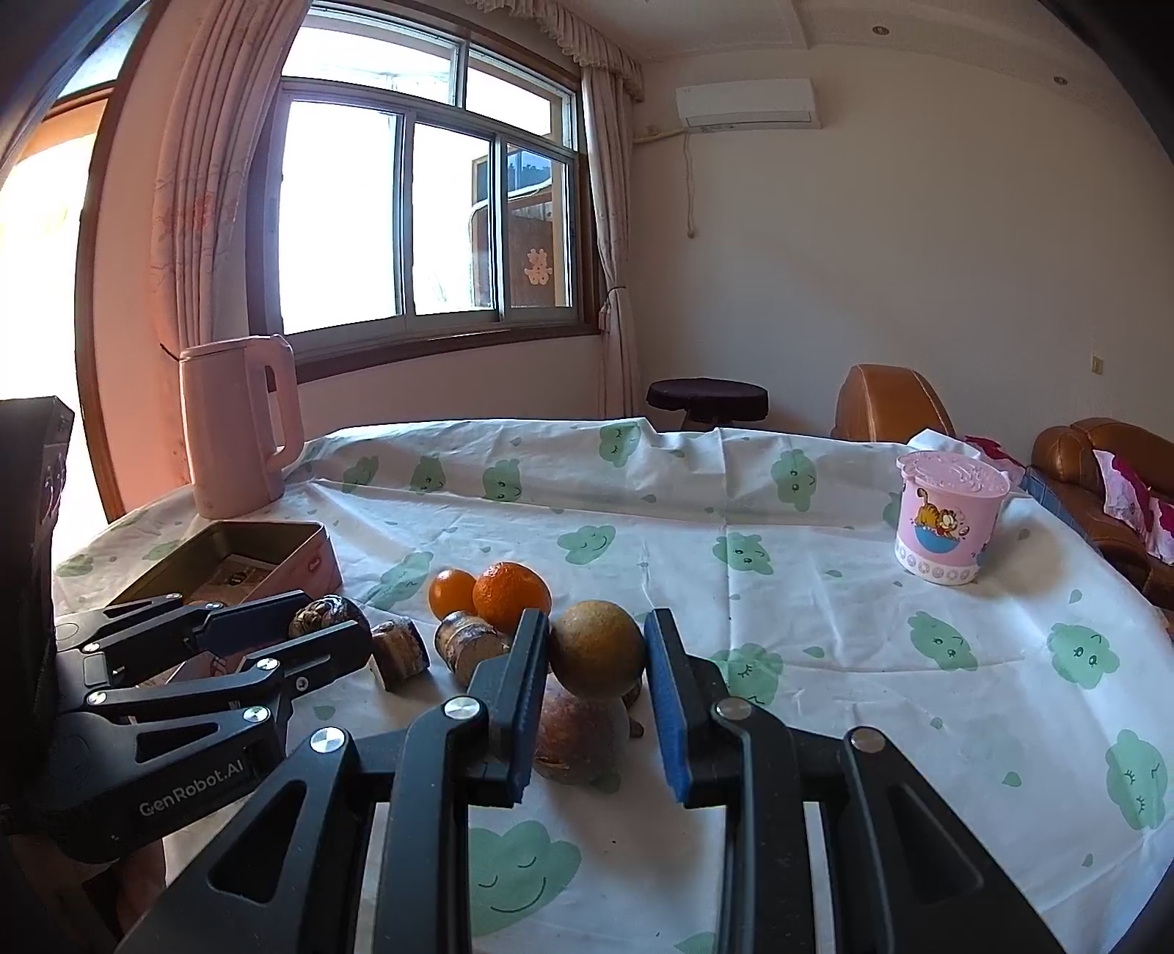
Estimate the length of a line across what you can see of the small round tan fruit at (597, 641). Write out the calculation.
True size ~ 2.6 cm
Opposite edges: (597, 600), (597, 698)
Apparent size = 698 - 600 = 98 px
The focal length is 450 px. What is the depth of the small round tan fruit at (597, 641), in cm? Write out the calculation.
Depth = focal length * true size / apparent size = 450 * 2.6 / 98 = 11.9 cm
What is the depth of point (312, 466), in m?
0.509
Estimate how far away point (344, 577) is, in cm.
31.6
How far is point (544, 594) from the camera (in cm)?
25.7
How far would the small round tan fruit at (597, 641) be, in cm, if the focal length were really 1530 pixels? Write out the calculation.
Depth = focal length * true size / apparent size = 1530 * 2.6 / 98 = 40.6 cm
